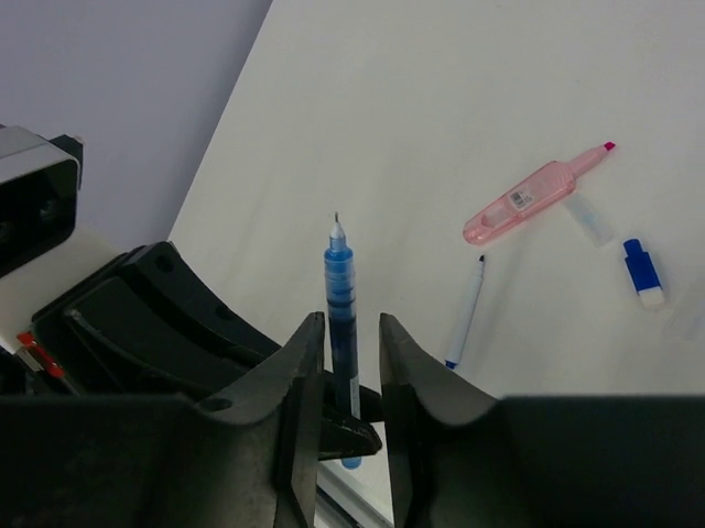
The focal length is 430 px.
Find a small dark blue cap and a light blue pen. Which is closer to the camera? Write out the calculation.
Small dark blue cap: pixel (642, 273), depth ≈ 25.3 cm
Light blue pen: pixel (465, 311), depth ≈ 32.3 cm
Depths: 25.3 < 32.3
Closer: small dark blue cap
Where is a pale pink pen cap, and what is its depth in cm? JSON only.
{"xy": [589, 222], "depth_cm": 28.6}
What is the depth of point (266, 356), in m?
0.178
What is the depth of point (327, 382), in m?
0.169
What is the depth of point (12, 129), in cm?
14.6
